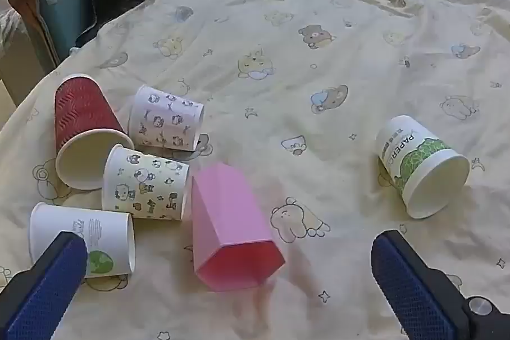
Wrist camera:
**Question:** For someone opposite the camera, to bring the cartoon-print cup located at (x=147, y=187) closer to the white paper cup located at (x=425, y=169), should I say move it to your right or left?
**Answer:** left

**Question:** If the photo were rotated 360 degrees, which side would the cartoon-print cup located at (x=147, y=187) end up on, left or right?
**Answer:** left

**Question:** For the slowest grab of the white paper cup located at (x=425, y=169), should the gripper parked at the left or right edge of the picture be used?
**Answer:** left

